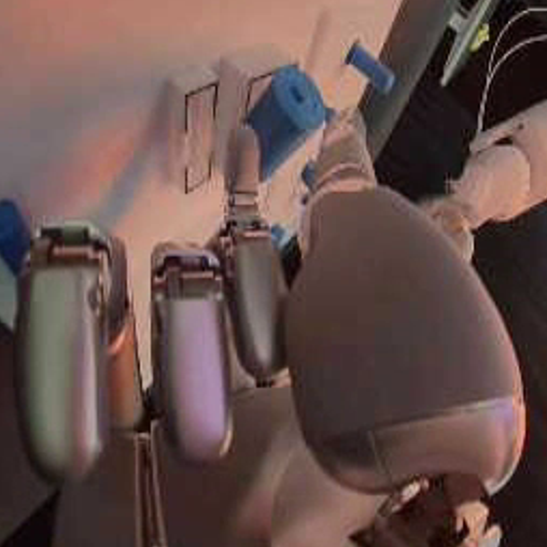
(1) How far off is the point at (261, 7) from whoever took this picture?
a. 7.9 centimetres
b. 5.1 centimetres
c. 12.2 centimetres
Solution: c
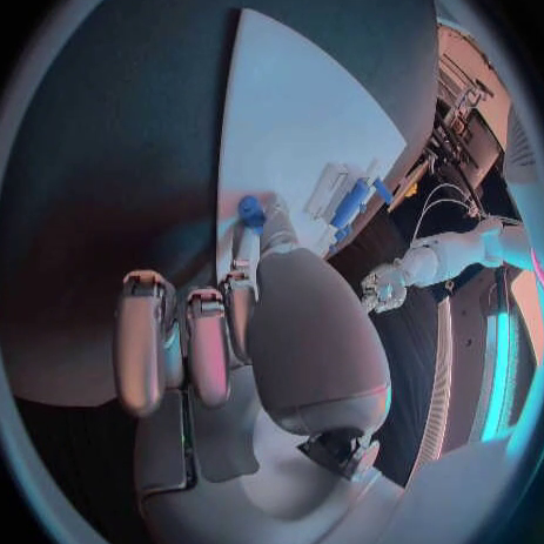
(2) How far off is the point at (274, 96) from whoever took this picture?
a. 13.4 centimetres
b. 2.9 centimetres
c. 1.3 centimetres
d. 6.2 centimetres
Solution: d
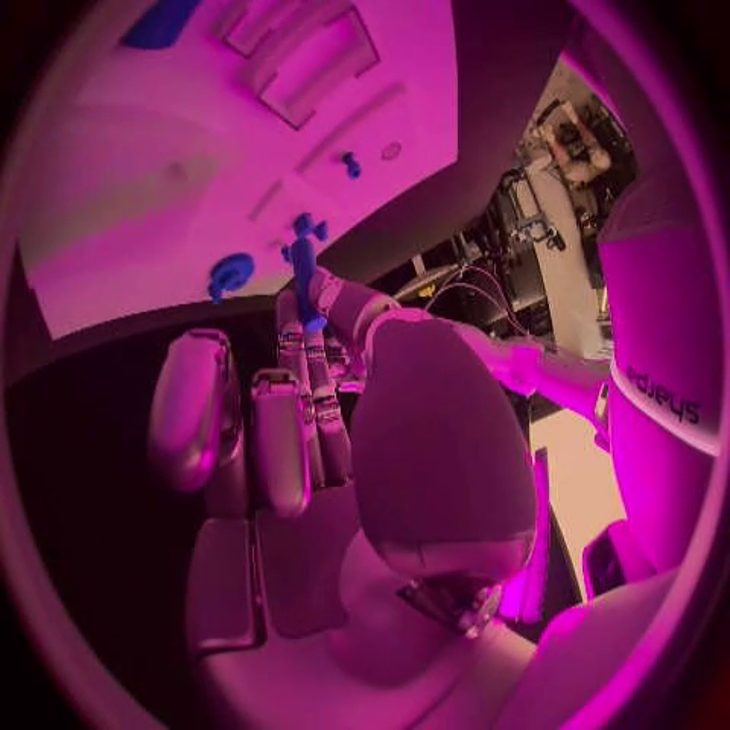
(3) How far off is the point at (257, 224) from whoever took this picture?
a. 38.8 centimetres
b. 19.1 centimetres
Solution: b
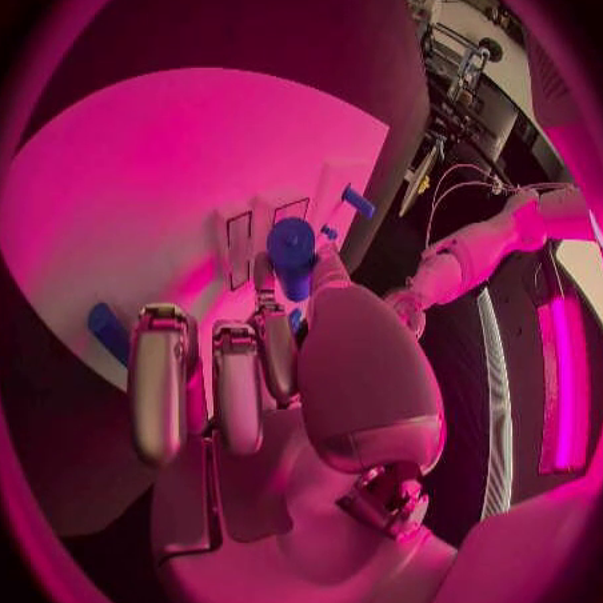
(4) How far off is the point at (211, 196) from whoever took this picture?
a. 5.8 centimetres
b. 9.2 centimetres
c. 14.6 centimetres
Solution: b
